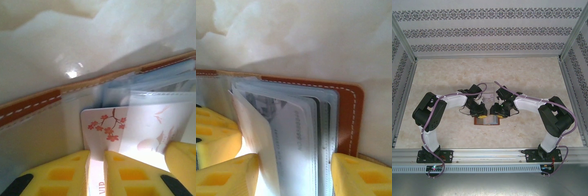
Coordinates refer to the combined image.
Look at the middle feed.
1. How far is the spot at pixel column 286, row 73 from the spot at pixel column 264, row 19? Measure in millimetres.
31 millimeters
2. Camera-to-sleeves at column 298, row 122 range? Measure in millimetres.
84 millimeters
3. From where this photo was taken, how far away is the spot at pixel column 264, row 19? Measure in millimetres.
86 millimeters
4. Depth reading at the spot at pixel column 204, row 164? Measure in millimetres.
88 millimeters
5. Depth to the spot at pixel column 239, row 161, please. Measure in millimetres.
80 millimeters
6. Distance from camera: which is greater, the spot at pixel column 387, row 78 or the spot at pixel column 286, row 73?
The spot at pixel column 286, row 73
